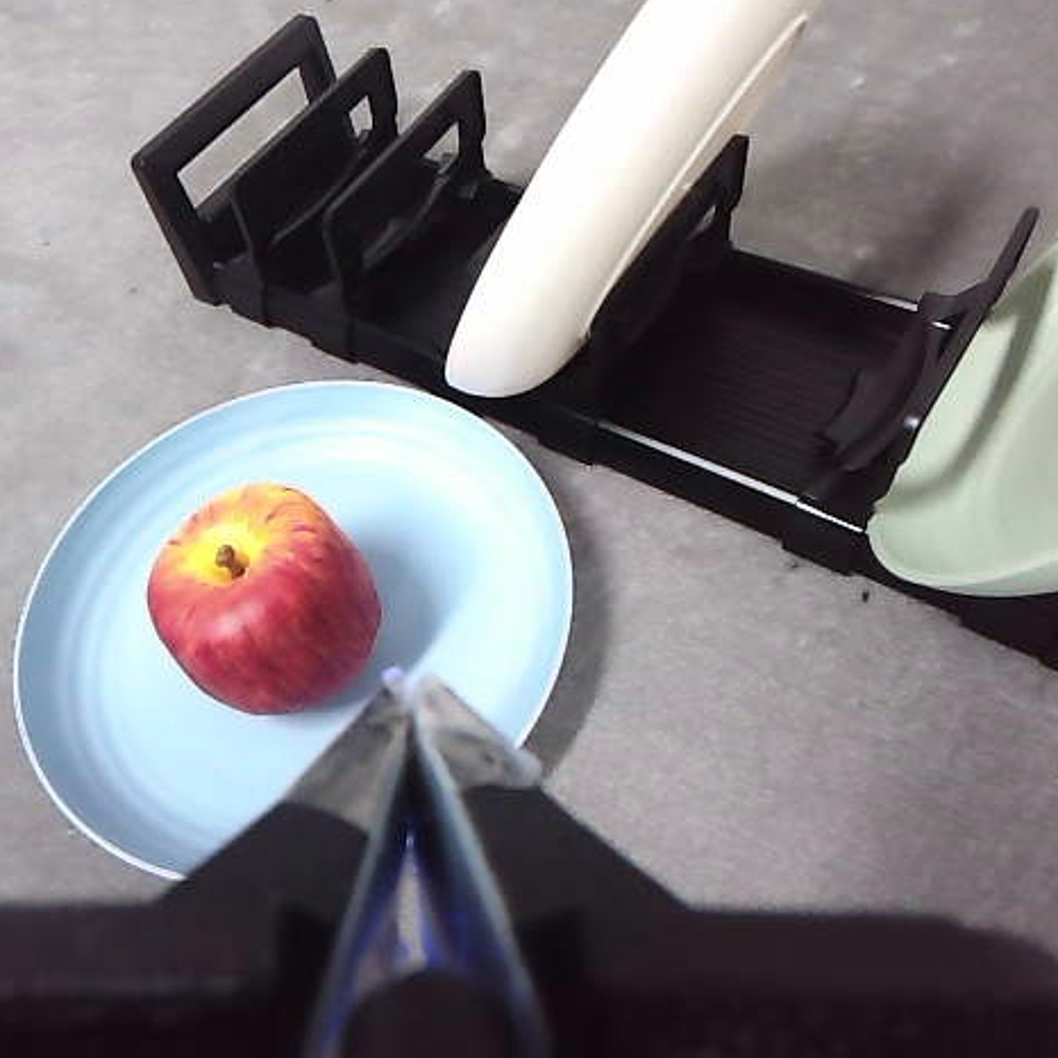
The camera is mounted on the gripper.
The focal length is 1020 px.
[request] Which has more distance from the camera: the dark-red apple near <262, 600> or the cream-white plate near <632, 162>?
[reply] dark-red apple
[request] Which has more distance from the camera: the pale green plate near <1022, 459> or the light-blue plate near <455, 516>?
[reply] light-blue plate
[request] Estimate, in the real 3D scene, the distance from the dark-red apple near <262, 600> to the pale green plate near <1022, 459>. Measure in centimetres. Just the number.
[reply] 24.8
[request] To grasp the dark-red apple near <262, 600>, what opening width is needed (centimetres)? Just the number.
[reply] 6.6
